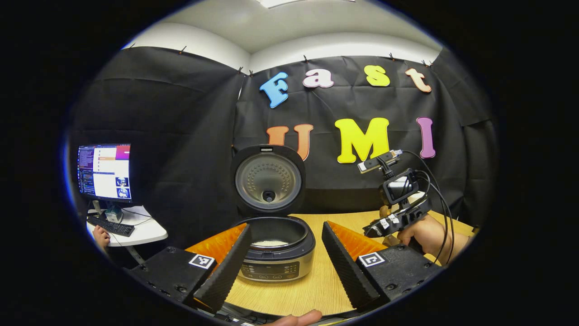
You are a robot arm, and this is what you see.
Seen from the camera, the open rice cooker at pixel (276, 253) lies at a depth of 212 mm.
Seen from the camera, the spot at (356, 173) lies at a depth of 727 mm.
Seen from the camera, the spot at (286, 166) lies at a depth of 387 mm.
